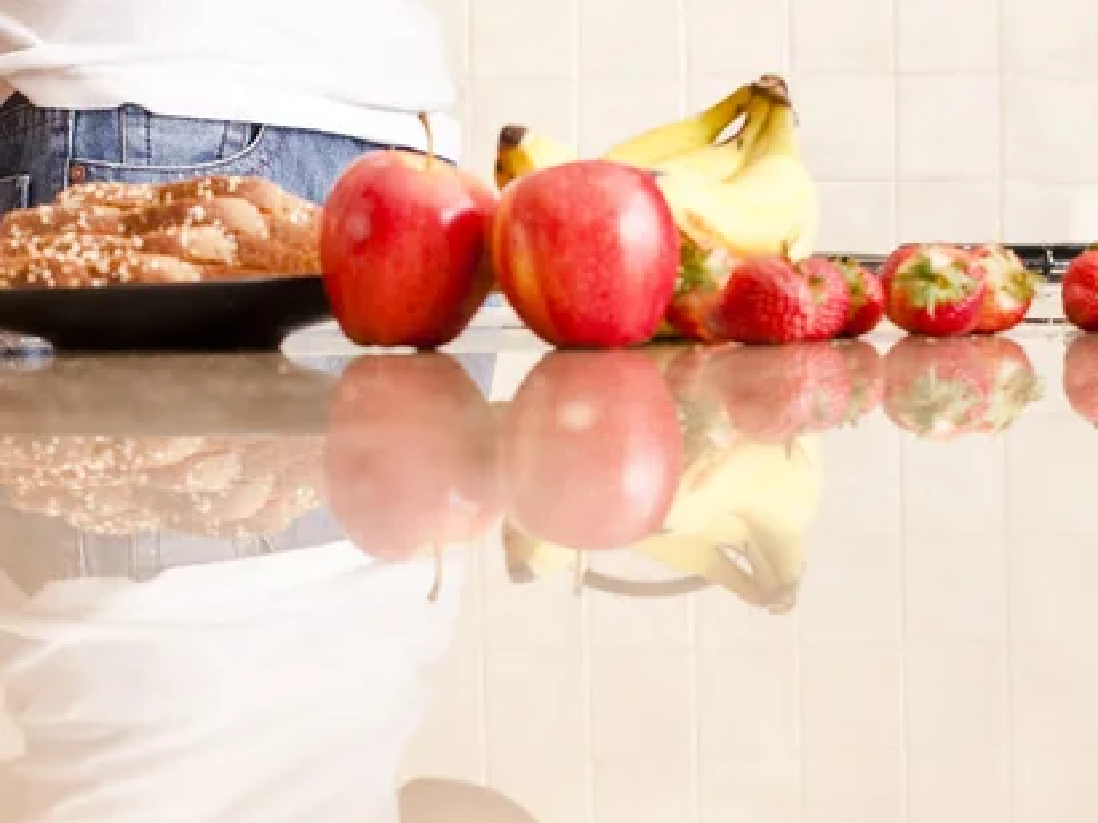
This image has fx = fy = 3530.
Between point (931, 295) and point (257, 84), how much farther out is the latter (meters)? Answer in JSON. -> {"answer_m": 0.30}
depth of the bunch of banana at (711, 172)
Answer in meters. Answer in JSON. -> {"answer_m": 1.63}
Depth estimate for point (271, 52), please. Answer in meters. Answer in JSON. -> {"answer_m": 1.86}
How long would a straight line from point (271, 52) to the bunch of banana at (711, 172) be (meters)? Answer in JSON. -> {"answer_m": 0.33}
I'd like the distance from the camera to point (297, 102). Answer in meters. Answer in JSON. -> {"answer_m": 1.85}
